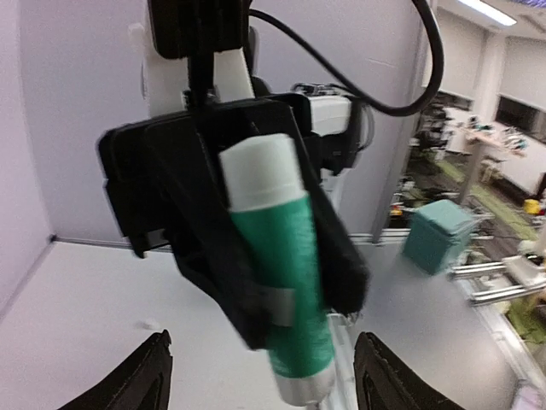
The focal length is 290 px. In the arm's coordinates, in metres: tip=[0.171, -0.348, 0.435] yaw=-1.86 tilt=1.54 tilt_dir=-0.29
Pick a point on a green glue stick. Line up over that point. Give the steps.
Green glue stick: pixel (271, 213)
Where the gripper would land: (264, 350)
Gap right in the image ≈ -0.001 m
Gap up in the image ≈ -0.001 m
Image right, in the arm's axes = (cos(yaw), sin(yaw)) = (cos(-1.86), sin(-1.86)) = (-0.285, -0.958)
Image up, in the arm's axes = (-sin(yaw), cos(yaw)) = (0.958, -0.285)
Move = gap right · image right + gap up · image up = -0.001 · (-0.285, -0.958) + (-0.001) · (0.958, -0.285) = (-0.001, 0.001) m
Target = tip + move = (0.171, -0.348) + (-0.001, 0.001) = (0.170, -0.347) m
Length of the move = √((-0.001)² + 0.001²) = 0.001 m
Lined up to begin with (within 0.02 m)? 0.001 < 0.02, so yes
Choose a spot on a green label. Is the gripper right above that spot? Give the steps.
Green label: pixel (279, 232)
Where the gripper would land: (264, 350)
Gap right in the image ≈ 0.001 m
Gap up in the image ≈ -0.003 m
Image right, in the arm's axes = (cos(yaw), sin(yaw)) = (cos(-1.86), sin(-1.86)) = (-0.285, -0.958)
Image up, in the arm's axes = (-sin(yaw), cos(yaw)) = (0.958, -0.285)
Move = gap right · image right + gap up · image up = 0.001 · (-0.285, -0.958) + (-0.003) · (0.958, -0.285) = (-0.003, 0.000) m
Target = tip + move = (0.171, -0.348) + (-0.003, 0.000) = (0.168, -0.348) m
Length of the move = √((-0.003)² + 0.000²) = 0.003 m
Lined up (within 0.02 m)? 0.003 < 0.02, so yes
